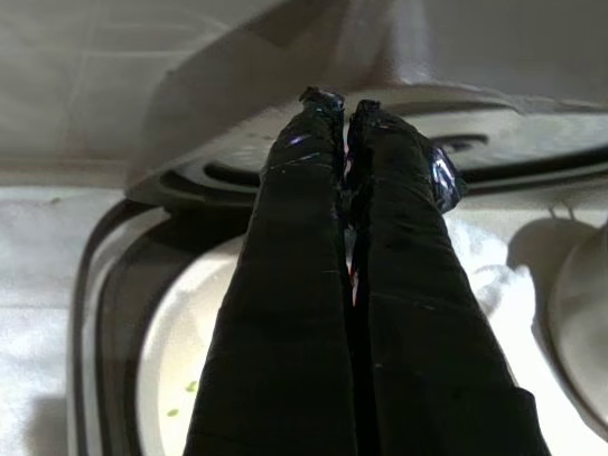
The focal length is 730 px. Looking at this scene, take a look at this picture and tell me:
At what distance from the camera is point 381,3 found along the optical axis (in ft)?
0.682

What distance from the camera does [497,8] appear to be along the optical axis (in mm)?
217

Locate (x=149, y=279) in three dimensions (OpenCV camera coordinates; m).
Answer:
(-0.090, 0.029, 0.424)

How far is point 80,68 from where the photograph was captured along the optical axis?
0.511m

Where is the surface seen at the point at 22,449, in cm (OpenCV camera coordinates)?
(-18.6, 14.6, 48.2)

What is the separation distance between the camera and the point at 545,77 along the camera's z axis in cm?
22.5

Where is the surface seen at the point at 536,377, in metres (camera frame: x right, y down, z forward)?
(0.221, 0.140, 0.711)

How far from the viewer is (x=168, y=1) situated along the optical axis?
0.487 m

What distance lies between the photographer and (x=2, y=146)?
0.552 m

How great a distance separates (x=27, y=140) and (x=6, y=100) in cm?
4.8

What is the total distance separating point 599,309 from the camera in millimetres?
671

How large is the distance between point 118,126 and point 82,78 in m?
0.060

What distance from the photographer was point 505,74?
0.721 ft

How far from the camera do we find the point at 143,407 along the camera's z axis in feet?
1.213

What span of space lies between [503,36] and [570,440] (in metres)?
0.580
